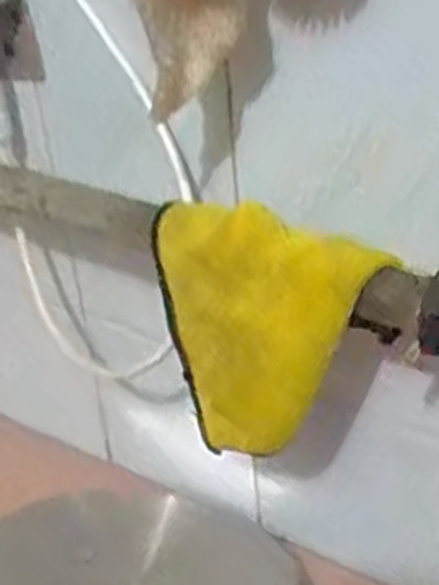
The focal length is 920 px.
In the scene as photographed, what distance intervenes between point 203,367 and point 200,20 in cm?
17.6

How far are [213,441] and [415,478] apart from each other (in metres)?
0.14

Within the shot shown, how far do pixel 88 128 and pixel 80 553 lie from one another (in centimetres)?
28.2

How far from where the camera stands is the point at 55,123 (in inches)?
23.91

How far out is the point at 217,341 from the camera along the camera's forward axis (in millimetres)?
480

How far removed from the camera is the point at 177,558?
605mm

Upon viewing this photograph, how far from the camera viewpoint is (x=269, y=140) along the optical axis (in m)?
0.51

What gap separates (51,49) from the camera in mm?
586

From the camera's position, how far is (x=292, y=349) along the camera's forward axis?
454mm

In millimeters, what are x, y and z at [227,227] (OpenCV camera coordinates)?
(4, -32, 459)

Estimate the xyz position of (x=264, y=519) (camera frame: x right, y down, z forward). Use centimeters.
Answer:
(3.3, 16.4, 65.2)

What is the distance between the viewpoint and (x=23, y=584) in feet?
1.92

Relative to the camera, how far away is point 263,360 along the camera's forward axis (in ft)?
1.54

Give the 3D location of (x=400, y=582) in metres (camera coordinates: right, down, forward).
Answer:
(0.121, 0.193, 0.596)

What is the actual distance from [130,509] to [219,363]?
0.645 ft

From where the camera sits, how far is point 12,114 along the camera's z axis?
23.70 inches

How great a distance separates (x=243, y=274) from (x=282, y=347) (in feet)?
0.14
